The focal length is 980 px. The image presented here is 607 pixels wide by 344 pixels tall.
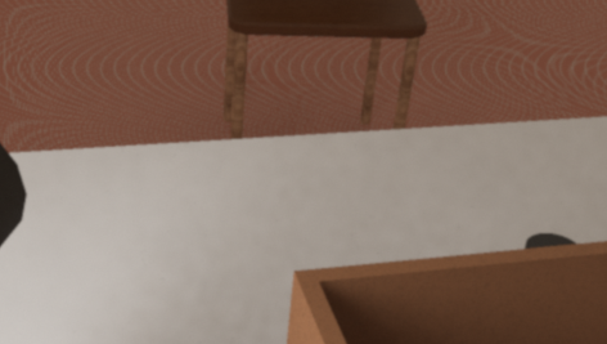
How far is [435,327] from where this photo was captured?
47.4 cm

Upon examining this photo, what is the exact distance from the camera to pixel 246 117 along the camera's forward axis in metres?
2.72

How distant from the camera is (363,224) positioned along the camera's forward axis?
0.78m

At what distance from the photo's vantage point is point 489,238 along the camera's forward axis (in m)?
0.78

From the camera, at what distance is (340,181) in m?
0.83

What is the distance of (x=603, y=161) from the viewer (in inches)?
35.19
